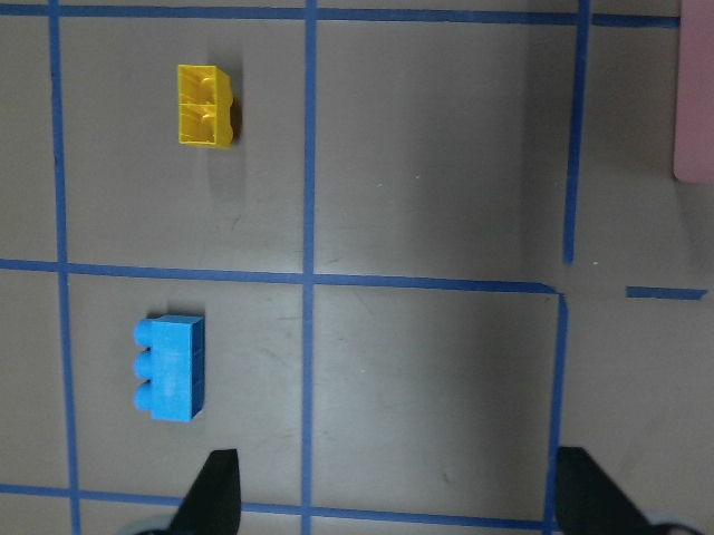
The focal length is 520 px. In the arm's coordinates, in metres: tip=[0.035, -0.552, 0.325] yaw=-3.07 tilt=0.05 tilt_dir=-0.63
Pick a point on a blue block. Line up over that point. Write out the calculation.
Blue block: pixel (170, 367)
Where the gripper would land: (390, 302)
Gap right in the image ≈ -0.202 m
Gap up in the image ≈ -0.053 m
Image right, in the arm's axes = (cos(yaw), sin(yaw)) = (cos(-3.07), sin(-3.07)) = (-0.997, -0.072)
Image up, in the arm's axes = (-sin(yaw), cos(yaw)) = (0.072, -0.997)
Move = gap right × image right + gap up × image up = -0.202 × (-0.997, -0.072) + (-0.053) × (0.072, -0.997) = (0.198, 0.067) m
Goal = tip + move = (0.035, -0.552) + (0.198, 0.067) = (0.233, -0.485) m
Distance to move = √(0.198² + 0.067²) = 0.209 m
Already lined up (within 0.02 m)? 0.209 ≥ 0.02, so no
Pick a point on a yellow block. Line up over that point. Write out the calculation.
Yellow block: pixel (204, 84)
Where the gripper would land: (390, 302)
Gap right in the image ≈ -0.156 m
Gap up in the image ≈ 0.198 m
Image right, in the arm's axes = (cos(yaw), sin(yaw)) = (cos(-3.07), sin(-3.07)) = (-0.997, -0.072)
Image up, in the arm's axes = (-sin(yaw), cos(yaw)) = (0.072, -0.997)
Move = gap right × image right + gap up × image up = -0.156 × (-0.997, -0.072) + 0.198 × (0.072, -0.997) = (0.170, -0.186) m
Goal = tip + move = (0.035, -0.552) + (0.170, -0.186) = (0.205, -0.738) m
Distance to move = √(0.170² + (-0.186)²) = 0.252 m
Already lined up (within 0.02 m)? 0.252 ≥ 0.02, so no
